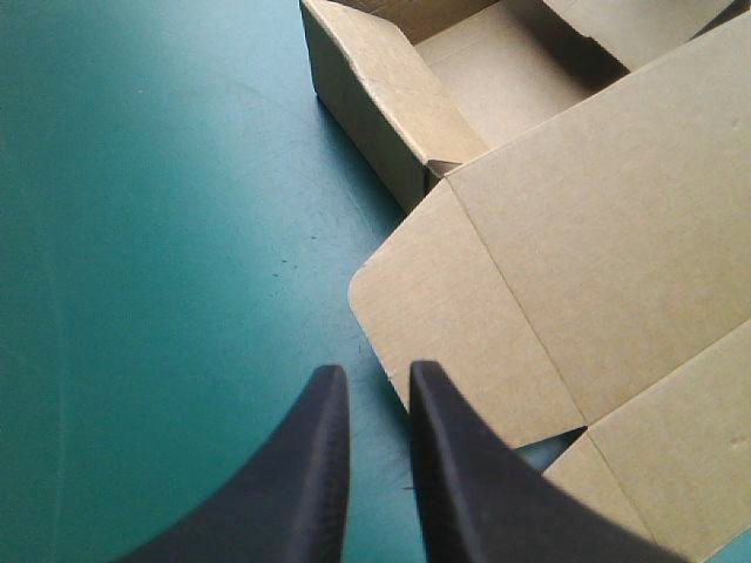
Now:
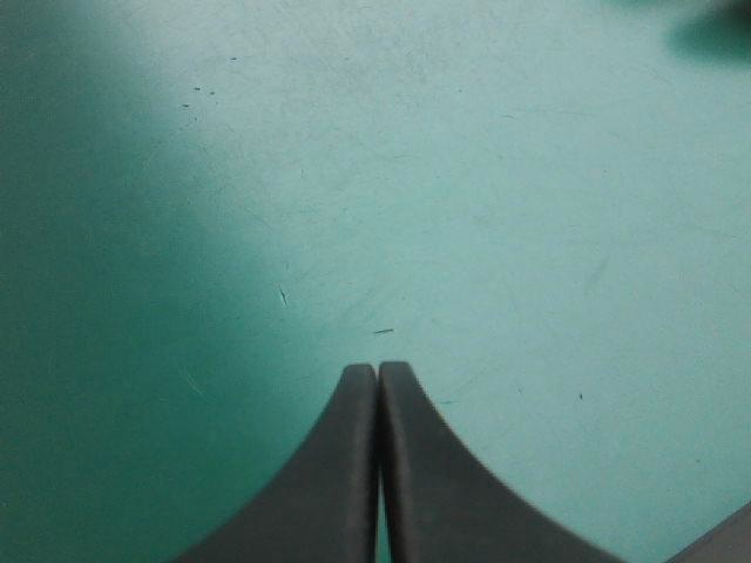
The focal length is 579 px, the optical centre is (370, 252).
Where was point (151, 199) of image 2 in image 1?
[247, 357]
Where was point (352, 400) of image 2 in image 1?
on the gripper
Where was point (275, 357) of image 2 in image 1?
hidden
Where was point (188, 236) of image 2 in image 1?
[272, 392]
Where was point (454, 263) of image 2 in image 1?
hidden
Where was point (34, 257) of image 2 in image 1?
[161, 395]
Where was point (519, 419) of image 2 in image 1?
out of view
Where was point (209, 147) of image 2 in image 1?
[290, 317]
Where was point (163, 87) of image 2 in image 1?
[257, 258]
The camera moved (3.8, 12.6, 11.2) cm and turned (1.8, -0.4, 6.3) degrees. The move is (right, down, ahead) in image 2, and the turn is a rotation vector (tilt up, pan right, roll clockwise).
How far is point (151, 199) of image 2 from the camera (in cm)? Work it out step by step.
Same point in image 1: (247, 357)
Lens distortion: small
With the camera's turn undone = (247, 357) rotated by (-1.8, 0.4, -6.3) degrees = (264, 388)
Parallax in y = 388 - 199 = 189 px
Pixels from centre = 388 - 252 = 136 px
Depth = (focal length · move down - pixels from centre · move ahead) / parallax = (579 · 12.6 - 136 · 11.2) / 189 = (7295.4 - 1523.2) / 189 = 5772.2 / 189 = 30.5 cm
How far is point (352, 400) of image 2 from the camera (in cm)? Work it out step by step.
Same point in image 1: it moves with the camera, so can't triangulate
Estimated depth ≈ 9.8 cm
